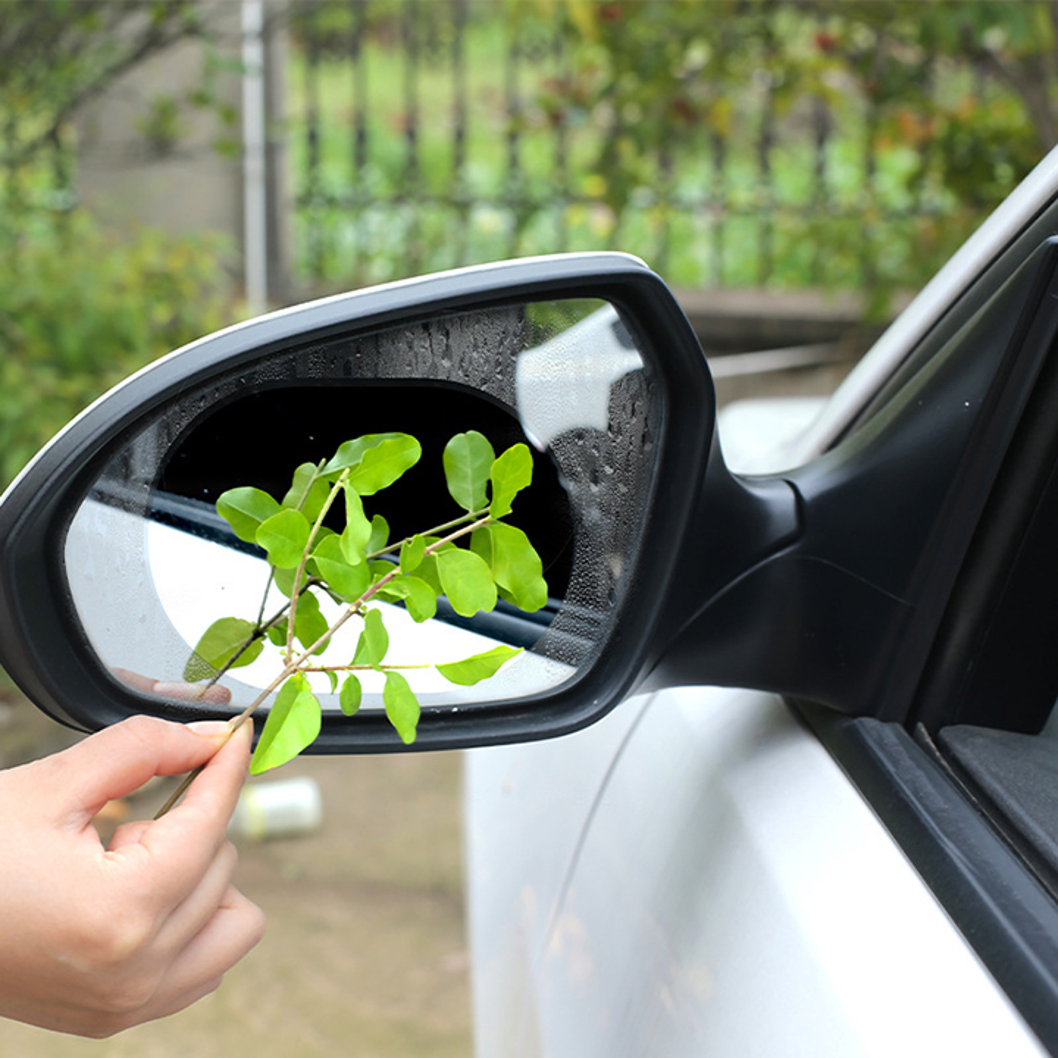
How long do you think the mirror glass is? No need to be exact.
7 inches
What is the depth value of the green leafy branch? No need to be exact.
20 inches
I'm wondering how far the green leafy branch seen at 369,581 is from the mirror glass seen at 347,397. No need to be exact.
2 inches
